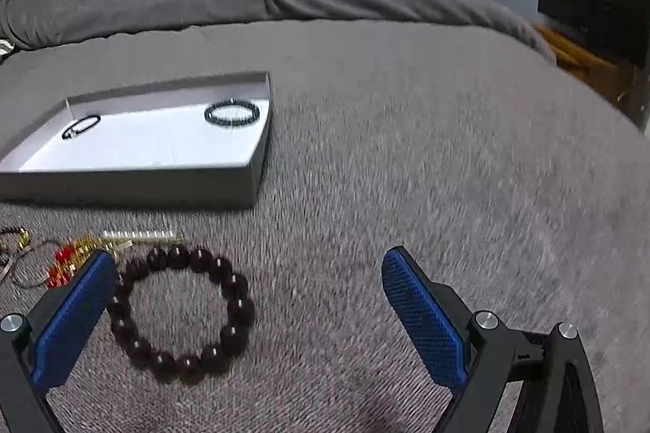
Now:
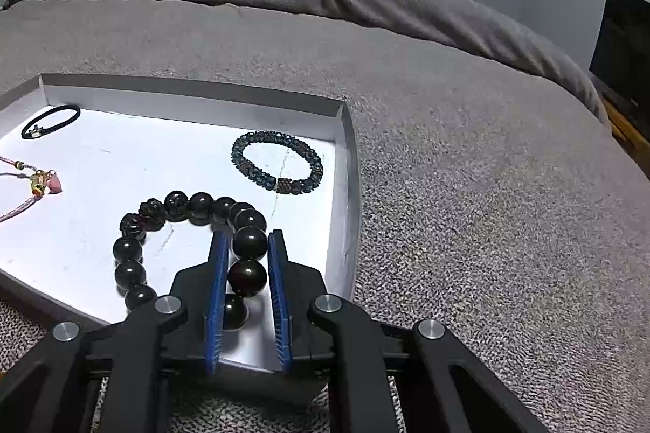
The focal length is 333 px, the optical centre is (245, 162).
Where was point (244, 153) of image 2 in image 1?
[212, 114]
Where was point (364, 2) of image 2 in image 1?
[301, 2]
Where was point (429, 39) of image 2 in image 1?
[362, 18]
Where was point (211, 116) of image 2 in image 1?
[188, 100]
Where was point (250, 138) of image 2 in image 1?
[215, 106]
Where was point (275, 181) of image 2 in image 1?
[231, 123]
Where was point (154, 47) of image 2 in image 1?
[141, 69]
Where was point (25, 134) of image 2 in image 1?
[65, 137]
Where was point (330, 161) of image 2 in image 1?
[265, 108]
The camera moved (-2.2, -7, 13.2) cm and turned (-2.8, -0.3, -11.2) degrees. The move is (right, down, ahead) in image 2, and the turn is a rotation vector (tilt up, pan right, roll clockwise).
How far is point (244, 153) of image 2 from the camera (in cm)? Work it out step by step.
In image 1: (212, 114)
Lens distortion: small
Corrected for the turn = (212, 114) rotated by (2.8, 0.3, 11.2) degrees = (225, 92)
Disparity in y = 92 − 153 = -61 px
Pixels from centre = 92 − 162 = -70 px
Depth = (focal length × move down − pixels from centre × move ahead) / disparity = (333 × (-7) − (-70) × 13.2) / (-61) = (-2331 − (-924)) / (-61) = -1407 / (-61) = 23.1 cm
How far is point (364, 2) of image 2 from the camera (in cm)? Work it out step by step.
In image 1: (301, 2)
Lens distortion: too large to triangulate
Estimated depth ≈ 58.2 cm
